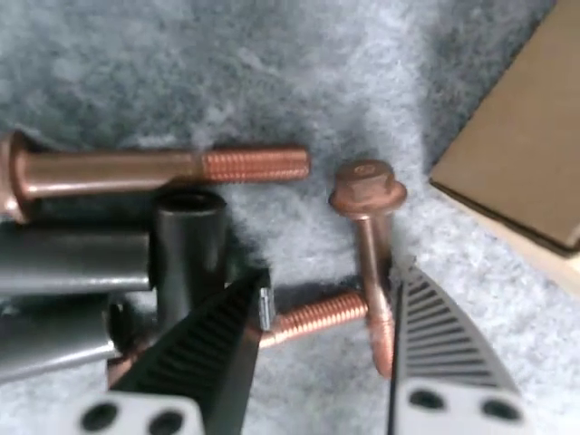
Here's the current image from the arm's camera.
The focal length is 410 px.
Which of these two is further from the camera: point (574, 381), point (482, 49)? point (574, 381)
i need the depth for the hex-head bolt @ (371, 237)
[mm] 125 millimetres
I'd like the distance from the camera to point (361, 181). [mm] 113 millimetres
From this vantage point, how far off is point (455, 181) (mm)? 121 millimetres
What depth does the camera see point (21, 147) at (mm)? 101 millimetres
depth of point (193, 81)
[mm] 108 millimetres
